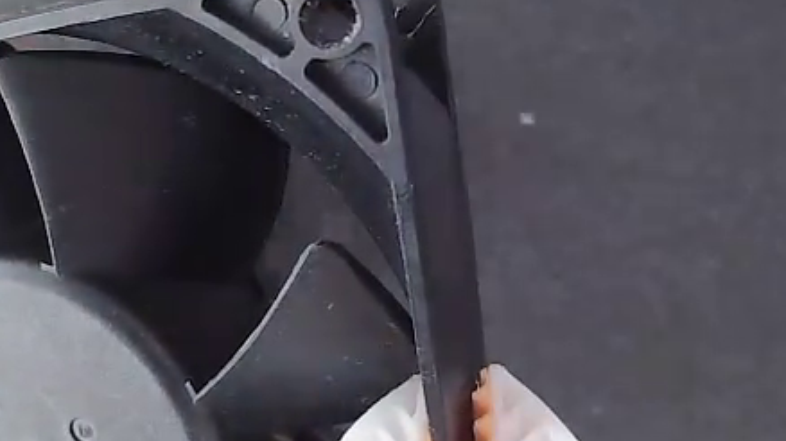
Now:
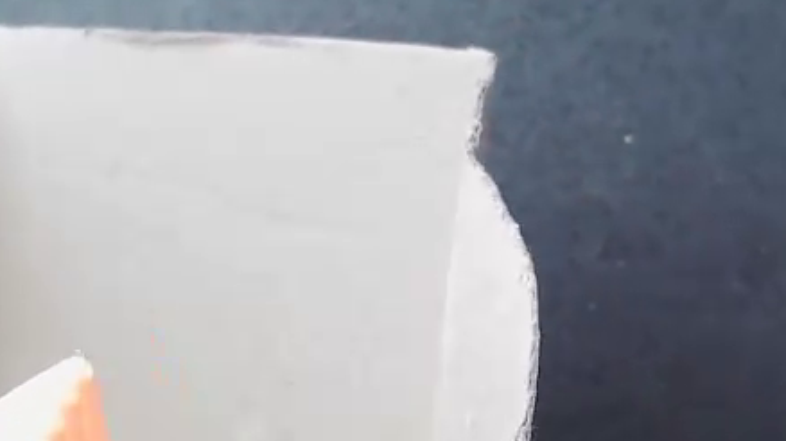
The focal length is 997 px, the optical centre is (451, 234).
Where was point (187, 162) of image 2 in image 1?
out of view
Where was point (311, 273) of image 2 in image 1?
out of view
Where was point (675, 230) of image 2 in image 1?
out of view
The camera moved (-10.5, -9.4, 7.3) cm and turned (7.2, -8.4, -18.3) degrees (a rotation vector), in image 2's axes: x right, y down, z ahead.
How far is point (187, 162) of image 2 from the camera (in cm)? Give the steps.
In image 1: out of view, so can't triangulate
Depth ≈ 21.5 cm
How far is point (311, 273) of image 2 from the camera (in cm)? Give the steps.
In image 1: out of view, so can't triangulate
Depth ≈ 20.6 cm
